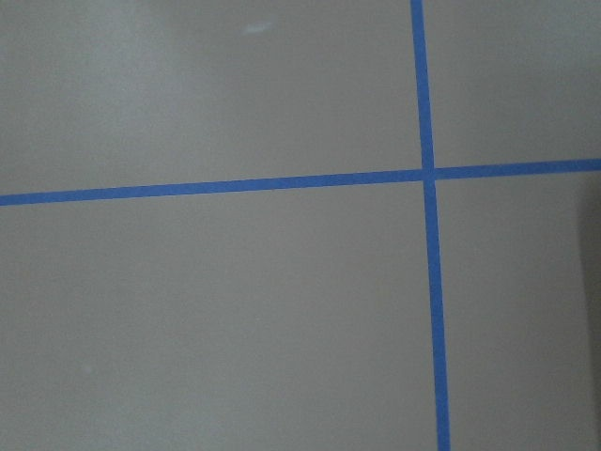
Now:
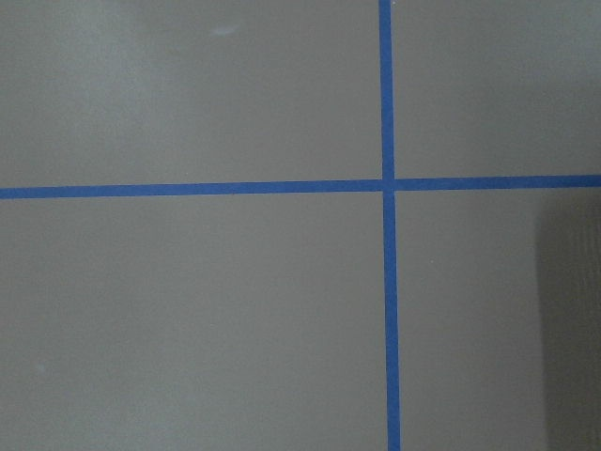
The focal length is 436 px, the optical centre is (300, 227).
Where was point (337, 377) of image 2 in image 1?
[385, 367]
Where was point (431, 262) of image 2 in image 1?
[474, 250]
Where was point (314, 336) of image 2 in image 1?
[360, 327]
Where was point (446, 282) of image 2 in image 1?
[490, 269]
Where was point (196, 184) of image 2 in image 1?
[236, 181]
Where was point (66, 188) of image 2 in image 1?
[107, 190]
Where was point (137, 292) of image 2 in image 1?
[182, 290]
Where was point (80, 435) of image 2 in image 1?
[130, 434]
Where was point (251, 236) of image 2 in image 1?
[293, 230]
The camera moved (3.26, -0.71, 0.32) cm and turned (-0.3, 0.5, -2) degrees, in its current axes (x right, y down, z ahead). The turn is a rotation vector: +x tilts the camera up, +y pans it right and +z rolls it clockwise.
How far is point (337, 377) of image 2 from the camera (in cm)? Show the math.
Same point in image 1: (385, 367)
Lens distortion: small
Without the rotation = (385, 367) rotated by (0.3, -0.5, 2) degrees = (376, 367)
Disparity in x = 376 − 337 = 39 px
Pixels from centre = 376 − 300 = 76 px
Depth = (focal length × move right − pixels from centre × move ahead) ÷ disparity = (436 × 3.26 − 76 × 0.32) ÷ 39 = (1421.36 − 24.32) ÷ 39 = 1397.04 ÷ 39 = 35.8 cm
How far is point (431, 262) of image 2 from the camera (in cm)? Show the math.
Same point in image 1: (474, 250)
Lens distortion: small
Without the rotation = (474, 250) rotated by (0.3, -0.5, 2) degrees = (469, 254)
Disparity in x = 469 − 431 = 38 px
Pixels from centre = 469 − 300 = 169 px
Depth = (focal length × move right − pixels from centre × move ahead) ÷ disparity = (436 × 3.26 − 169 × 0.32) ÷ 38 = (1421.36 − 54.08) ÷ 38 = 1367.28 ÷ 38 = 36.0 cm
